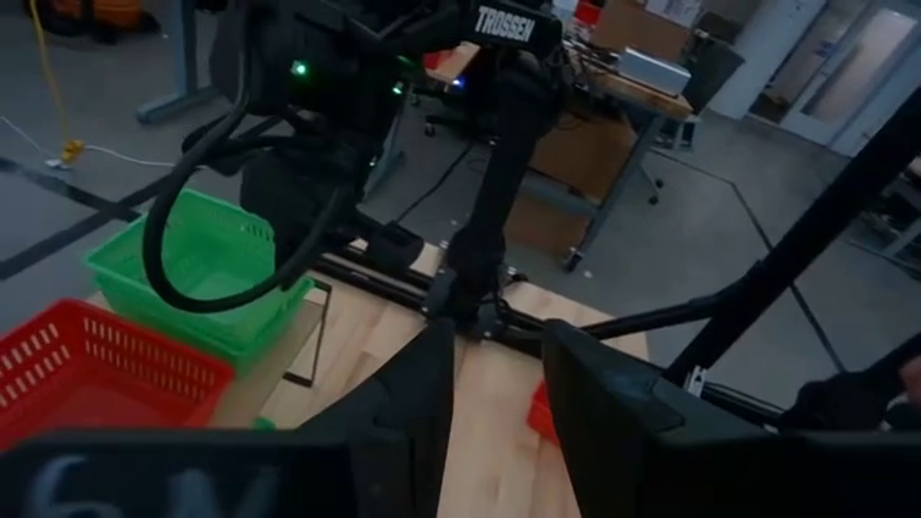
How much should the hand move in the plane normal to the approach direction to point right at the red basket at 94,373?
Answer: left 32.3 cm, then down 16.5 cm
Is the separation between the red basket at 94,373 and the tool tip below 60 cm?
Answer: yes
